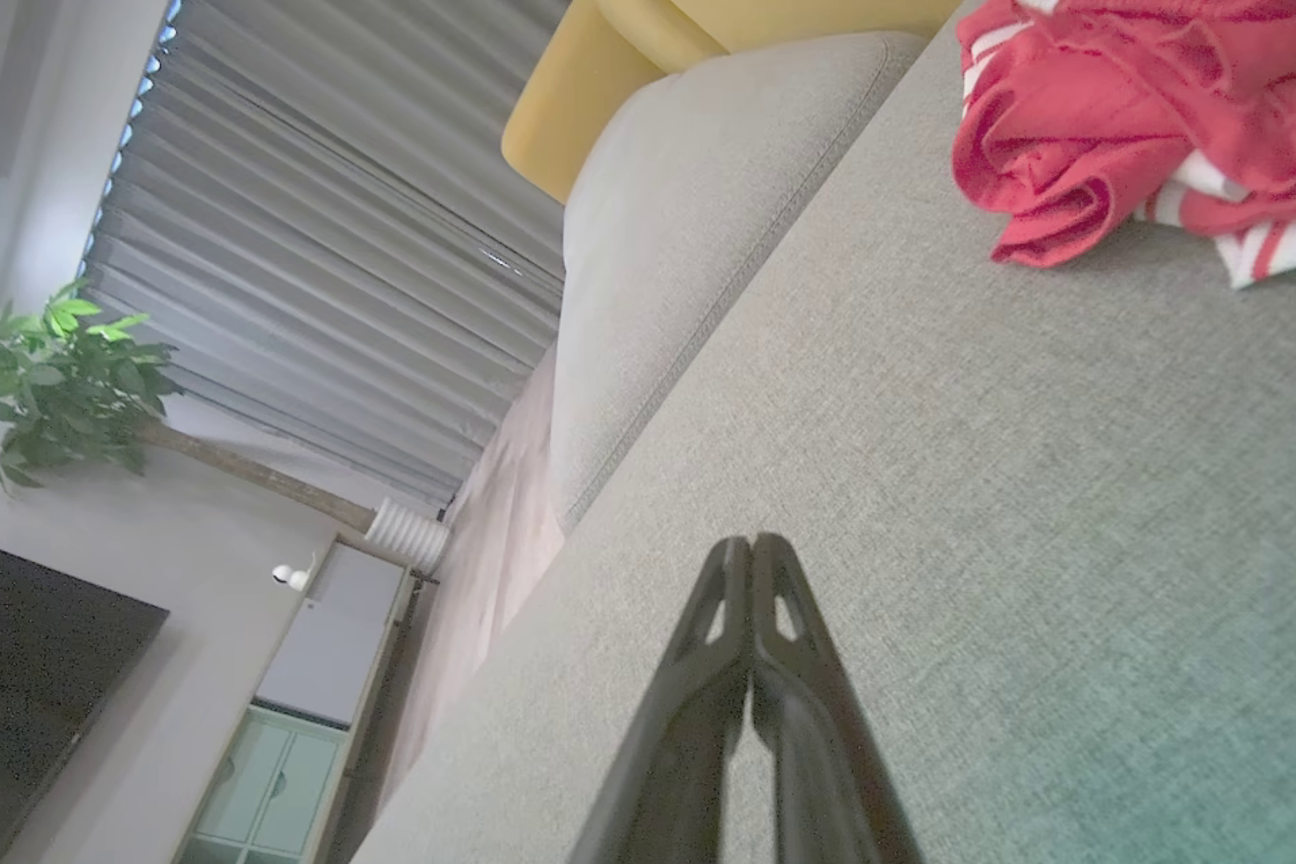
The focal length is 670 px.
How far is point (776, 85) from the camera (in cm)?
62.3
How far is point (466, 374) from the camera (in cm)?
370.3
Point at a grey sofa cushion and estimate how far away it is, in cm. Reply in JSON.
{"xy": [722, 146], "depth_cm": 65.1}
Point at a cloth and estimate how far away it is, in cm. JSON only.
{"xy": [1269, 106], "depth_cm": 12.0}
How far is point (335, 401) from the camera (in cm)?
364.4
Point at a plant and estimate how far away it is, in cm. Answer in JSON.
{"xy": [72, 383], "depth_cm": 252.7}
